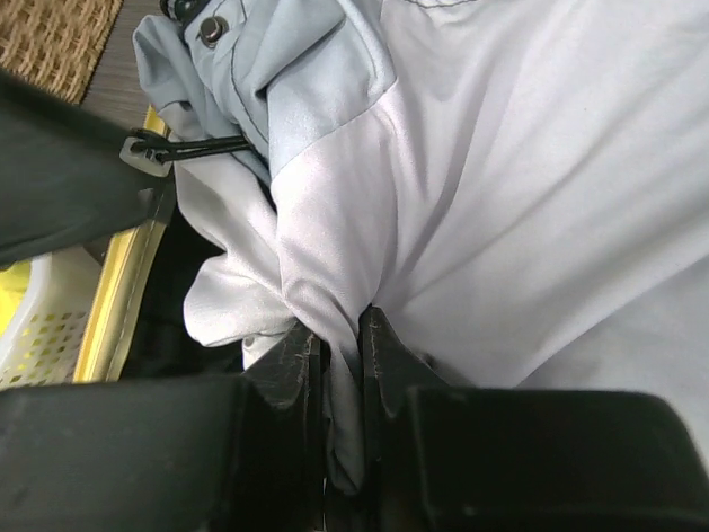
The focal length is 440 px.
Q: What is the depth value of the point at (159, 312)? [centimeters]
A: 25.9 cm
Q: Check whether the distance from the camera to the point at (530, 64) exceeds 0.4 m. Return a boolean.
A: false
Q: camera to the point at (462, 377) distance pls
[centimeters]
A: 17.9 cm
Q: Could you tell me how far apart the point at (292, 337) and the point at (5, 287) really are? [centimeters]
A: 28.2 cm
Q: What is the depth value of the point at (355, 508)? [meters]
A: 0.098 m
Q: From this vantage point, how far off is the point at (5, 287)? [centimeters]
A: 29.0 cm
